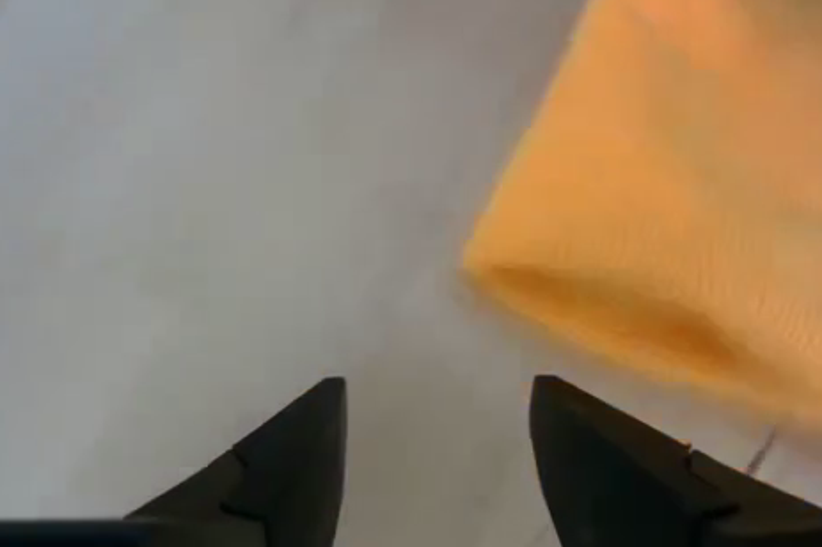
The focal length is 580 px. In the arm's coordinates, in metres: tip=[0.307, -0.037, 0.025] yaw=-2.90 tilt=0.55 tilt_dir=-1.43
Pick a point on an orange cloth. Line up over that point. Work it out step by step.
Orange cloth: pixel (703, 235)
Spot straight below the gripper: (416, 413)
Error right in the picture ≈ 0.071 m
Error up in the picture ≈ 0.043 m
Picture right, in the arm's axes = (cos(yaw), sin(yaw)) = (cos(-2.90), sin(-2.90)) = (-0.971, -0.239)
Picture up, in the arm's axes = (-sin(yaw), cos(yaw)) = (0.239, -0.971)
Move = error right * picture right + error up * picture up = 0.071 * (-0.971, -0.239) + 0.043 * (0.239, -0.971) = (-0.059, -0.059) m
Target = tip + move = (0.307, -0.037) + (-0.059, -0.059) = (0.248, -0.096) m
Length of the move = sqrt((-0.059)^2 + (-0.059)^2) = 0.083 m
Lined up before moving (within 0.02 m)? 0.083 >= 0.02, so no
